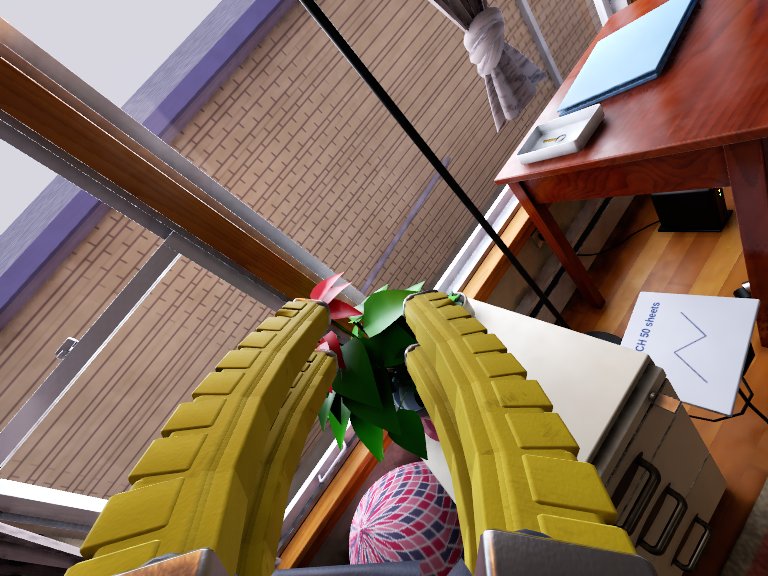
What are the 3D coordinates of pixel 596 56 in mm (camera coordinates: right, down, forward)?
(616, -671, 815)

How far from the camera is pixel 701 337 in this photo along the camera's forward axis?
0.631m

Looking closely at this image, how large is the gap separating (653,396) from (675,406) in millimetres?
22

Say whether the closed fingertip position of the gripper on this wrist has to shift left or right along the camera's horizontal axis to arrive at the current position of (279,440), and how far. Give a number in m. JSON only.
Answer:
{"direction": "left", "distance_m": 0.030}

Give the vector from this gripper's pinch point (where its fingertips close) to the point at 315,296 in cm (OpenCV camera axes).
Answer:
(-9.3, -1.3, 26.8)

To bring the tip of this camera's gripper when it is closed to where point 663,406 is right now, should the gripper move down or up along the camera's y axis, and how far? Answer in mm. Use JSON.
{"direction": "down", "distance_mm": 135}

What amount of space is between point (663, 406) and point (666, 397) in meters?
0.013

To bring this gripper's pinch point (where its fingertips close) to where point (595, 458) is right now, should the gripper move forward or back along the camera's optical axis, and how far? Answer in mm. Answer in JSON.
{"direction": "forward", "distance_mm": 246}

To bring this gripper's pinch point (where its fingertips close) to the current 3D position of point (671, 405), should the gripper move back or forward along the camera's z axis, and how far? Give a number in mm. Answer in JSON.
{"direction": "forward", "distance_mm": 231}

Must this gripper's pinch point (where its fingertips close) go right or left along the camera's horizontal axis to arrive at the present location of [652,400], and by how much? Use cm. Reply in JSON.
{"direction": "right", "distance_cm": 37.8}

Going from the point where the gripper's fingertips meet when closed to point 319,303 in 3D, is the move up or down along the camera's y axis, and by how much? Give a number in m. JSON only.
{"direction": "up", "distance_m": 0.018}

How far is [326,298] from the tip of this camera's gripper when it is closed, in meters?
0.286

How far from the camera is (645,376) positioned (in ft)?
1.323

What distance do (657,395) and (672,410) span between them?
0.022 m

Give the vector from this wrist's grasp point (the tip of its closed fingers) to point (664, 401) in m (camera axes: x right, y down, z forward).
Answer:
(0.389, 0.129, 0.238)

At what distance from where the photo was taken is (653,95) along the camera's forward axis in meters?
0.604

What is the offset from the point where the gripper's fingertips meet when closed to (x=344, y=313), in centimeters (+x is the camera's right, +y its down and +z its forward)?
(-4.9, 1.1, 26.1)

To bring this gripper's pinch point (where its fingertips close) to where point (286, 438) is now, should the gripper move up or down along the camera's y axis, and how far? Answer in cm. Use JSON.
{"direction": "down", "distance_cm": 3.0}

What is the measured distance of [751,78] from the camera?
469 millimetres

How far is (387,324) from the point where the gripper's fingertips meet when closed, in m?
0.243
